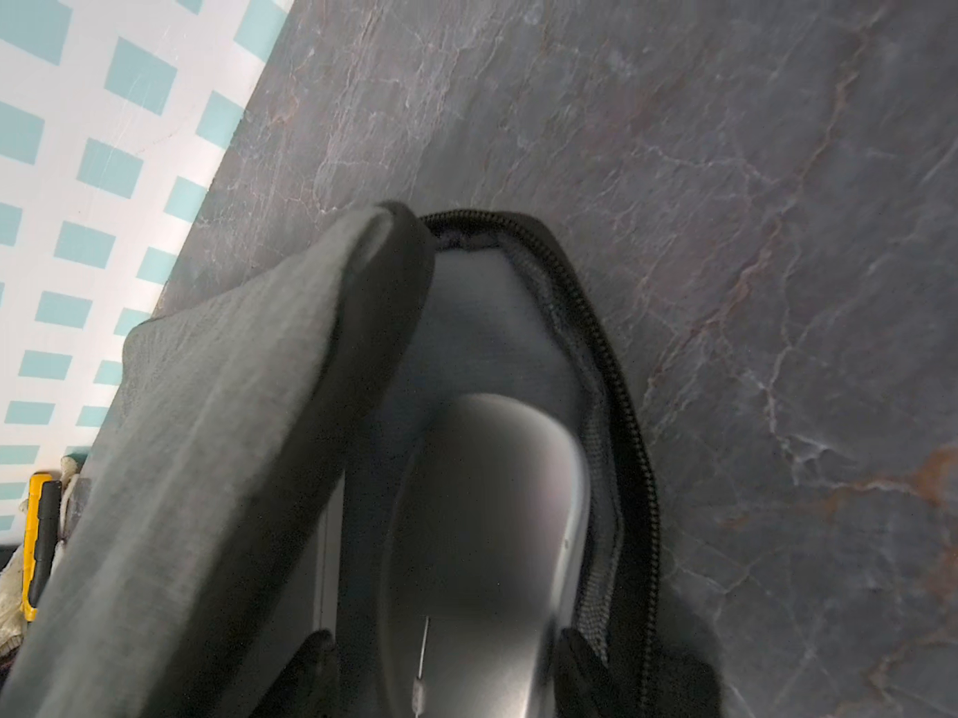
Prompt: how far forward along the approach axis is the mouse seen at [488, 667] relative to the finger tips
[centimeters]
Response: 1.0 centimeters

